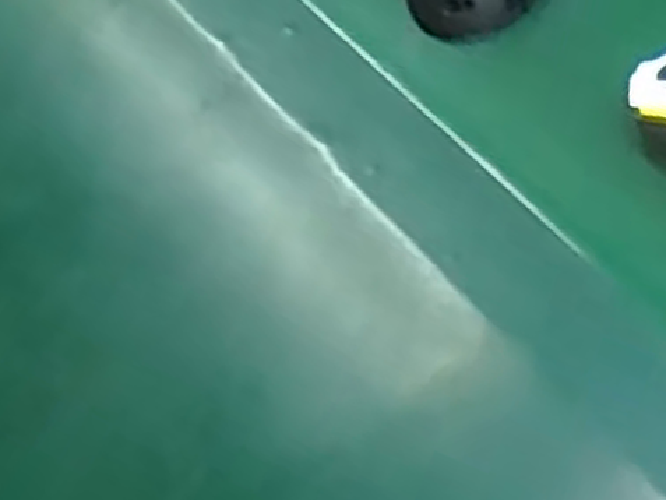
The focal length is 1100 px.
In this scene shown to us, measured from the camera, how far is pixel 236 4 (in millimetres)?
560

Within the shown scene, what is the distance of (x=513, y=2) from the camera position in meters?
0.531

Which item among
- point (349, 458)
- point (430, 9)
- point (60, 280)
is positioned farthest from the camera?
point (430, 9)

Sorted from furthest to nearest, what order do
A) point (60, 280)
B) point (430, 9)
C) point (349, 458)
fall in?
point (430, 9) > point (60, 280) > point (349, 458)

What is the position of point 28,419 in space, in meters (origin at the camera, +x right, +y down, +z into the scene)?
(-0.114, 0.064, 0.437)

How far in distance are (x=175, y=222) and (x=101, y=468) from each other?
0.117 m

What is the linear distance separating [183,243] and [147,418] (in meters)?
0.085

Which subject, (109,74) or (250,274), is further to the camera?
(109,74)

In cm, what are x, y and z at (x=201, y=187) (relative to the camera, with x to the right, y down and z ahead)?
(-5.9, -2.9, 51.4)

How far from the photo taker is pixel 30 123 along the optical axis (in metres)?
0.541

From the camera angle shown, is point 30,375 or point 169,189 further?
point 169,189

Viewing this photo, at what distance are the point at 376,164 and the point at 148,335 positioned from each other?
12.1 cm

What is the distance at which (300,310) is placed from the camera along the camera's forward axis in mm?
469

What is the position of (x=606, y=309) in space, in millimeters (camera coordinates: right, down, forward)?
(112, 24, 442)

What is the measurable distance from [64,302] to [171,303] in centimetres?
4.2

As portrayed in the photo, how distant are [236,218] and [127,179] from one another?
5.6 cm

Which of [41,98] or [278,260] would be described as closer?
[278,260]

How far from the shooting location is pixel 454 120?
514 millimetres

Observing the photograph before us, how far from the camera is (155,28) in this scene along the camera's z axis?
1.827 ft

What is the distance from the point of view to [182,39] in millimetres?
551

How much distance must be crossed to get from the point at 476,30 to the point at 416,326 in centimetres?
17.2

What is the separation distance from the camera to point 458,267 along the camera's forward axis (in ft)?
1.519

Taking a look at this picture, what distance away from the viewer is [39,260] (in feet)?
1.578
